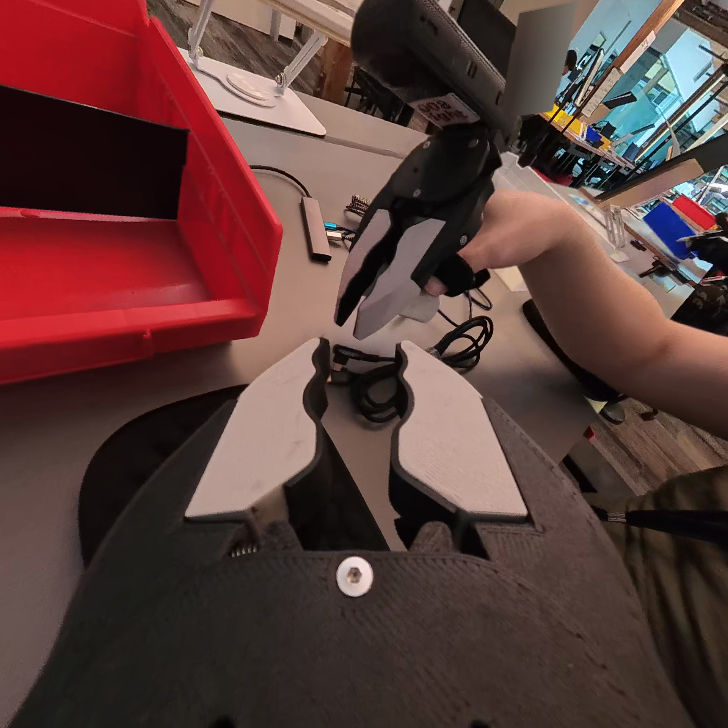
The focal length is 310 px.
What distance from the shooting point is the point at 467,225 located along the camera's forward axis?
183 millimetres

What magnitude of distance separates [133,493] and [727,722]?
36.5cm

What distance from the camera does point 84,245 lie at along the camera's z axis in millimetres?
219

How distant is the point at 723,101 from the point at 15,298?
7901 millimetres

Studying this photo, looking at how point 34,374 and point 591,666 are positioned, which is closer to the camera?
point 591,666

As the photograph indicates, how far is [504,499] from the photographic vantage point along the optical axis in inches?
2.57

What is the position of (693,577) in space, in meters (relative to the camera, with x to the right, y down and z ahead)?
(0.261, 0.169, 0.242)

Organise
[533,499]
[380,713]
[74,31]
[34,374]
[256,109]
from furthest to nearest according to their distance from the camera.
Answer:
1. [256,109]
2. [74,31]
3. [34,374]
4. [533,499]
5. [380,713]

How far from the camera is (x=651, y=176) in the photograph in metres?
0.922

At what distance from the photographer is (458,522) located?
0.062 meters

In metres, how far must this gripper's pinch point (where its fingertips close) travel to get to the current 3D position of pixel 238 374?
0.117

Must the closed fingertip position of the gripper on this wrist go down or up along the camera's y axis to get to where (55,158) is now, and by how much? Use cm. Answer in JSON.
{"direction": "up", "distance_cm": 12.3}

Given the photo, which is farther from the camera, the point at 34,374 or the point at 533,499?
the point at 34,374

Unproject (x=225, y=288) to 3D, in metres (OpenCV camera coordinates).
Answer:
(-0.099, -0.054, 0.220)

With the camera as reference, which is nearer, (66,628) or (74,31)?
(66,628)

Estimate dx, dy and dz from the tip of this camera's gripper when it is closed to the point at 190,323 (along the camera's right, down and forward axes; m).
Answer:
(-0.094, -0.013, 0.023)

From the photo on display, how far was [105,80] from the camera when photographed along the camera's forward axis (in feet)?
0.878

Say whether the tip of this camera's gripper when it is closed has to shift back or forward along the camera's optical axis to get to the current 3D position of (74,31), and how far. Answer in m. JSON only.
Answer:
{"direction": "forward", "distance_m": 0.097}

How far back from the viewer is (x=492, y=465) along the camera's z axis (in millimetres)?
72

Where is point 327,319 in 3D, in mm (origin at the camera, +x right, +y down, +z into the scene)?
(-34, -42, 287)

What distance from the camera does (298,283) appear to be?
0.973ft

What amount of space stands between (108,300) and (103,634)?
22.2 cm

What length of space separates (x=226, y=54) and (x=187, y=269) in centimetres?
340.8

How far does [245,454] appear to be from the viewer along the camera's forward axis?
0.076 meters

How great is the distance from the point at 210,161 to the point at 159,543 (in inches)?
9.07

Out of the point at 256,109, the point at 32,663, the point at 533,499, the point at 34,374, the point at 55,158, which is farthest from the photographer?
the point at 256,109

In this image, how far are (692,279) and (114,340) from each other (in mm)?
2181
